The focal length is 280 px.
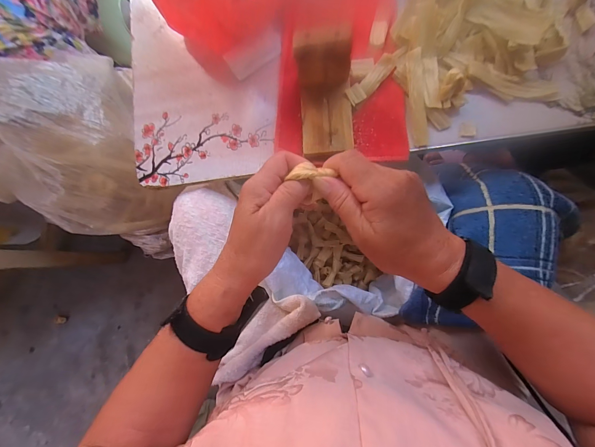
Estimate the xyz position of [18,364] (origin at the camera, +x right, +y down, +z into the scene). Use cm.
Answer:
(-91.3, 46.2, 91.9)

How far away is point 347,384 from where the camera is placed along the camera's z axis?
0.705 ft

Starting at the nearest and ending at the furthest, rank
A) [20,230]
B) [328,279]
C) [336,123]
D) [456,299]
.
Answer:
[456,299] → [336,123] → [328,279] → [20,230]

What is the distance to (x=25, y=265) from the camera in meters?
0.614

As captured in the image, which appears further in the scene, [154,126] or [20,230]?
[20,230]

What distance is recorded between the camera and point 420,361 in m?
0.255

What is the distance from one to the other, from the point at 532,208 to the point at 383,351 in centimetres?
23.0

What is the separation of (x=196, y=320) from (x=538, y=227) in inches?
14.40

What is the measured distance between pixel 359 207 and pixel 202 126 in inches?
10.64

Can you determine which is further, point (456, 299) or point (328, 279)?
point (328, 279)

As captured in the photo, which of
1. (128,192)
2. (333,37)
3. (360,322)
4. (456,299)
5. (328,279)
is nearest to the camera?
(456,299)

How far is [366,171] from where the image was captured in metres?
0.206

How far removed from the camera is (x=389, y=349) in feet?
0.863

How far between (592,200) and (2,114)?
98.4cm

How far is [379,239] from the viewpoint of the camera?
20.7cm

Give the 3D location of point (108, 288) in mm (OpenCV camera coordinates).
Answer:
(-635, 220, 943)

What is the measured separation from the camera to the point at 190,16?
1.079ft

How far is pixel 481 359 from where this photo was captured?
0.318 meters

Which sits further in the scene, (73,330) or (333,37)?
(73,330)

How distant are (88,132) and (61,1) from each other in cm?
40.1

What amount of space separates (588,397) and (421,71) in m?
0.334

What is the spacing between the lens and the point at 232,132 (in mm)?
374

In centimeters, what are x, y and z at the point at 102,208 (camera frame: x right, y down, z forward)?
(-38.3, -2.9, 55.0)
